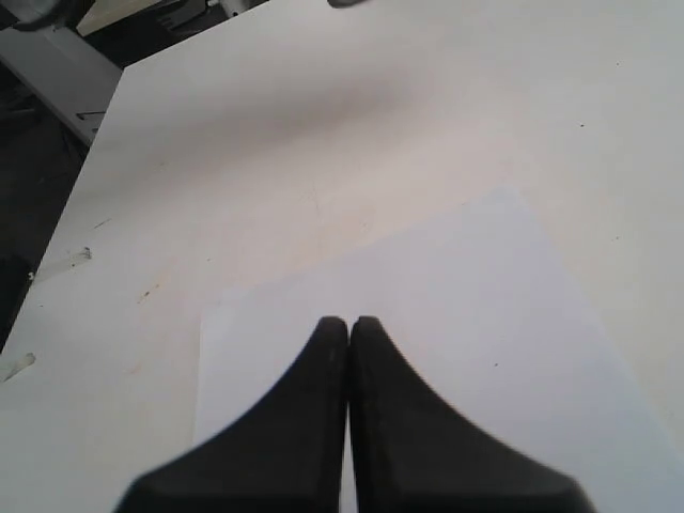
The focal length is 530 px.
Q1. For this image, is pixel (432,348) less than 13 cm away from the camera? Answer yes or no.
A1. no

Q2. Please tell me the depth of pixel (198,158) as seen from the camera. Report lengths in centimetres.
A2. approx. 55.1 cm

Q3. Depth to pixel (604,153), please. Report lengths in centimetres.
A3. approx. 33.4 cm

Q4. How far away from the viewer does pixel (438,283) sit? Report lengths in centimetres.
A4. approx. 31.2 cm

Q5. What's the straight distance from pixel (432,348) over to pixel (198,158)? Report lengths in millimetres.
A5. approx. 361 mm

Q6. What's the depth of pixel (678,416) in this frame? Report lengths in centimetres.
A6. approx. 21.9 cm

